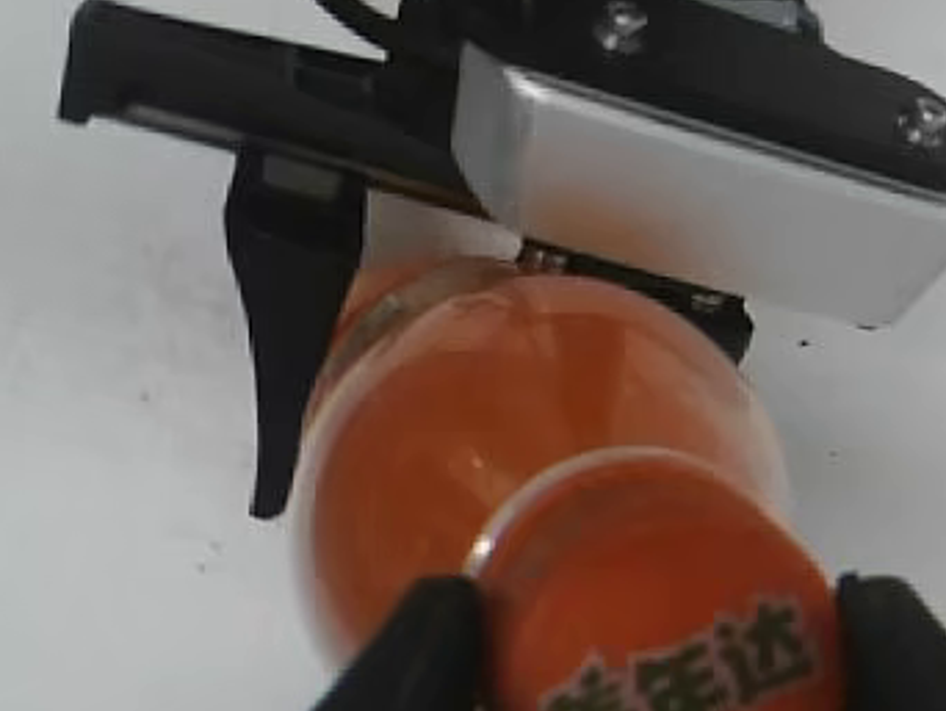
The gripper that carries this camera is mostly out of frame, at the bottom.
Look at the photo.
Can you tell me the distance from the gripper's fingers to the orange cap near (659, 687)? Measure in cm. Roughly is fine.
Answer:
2cm away.
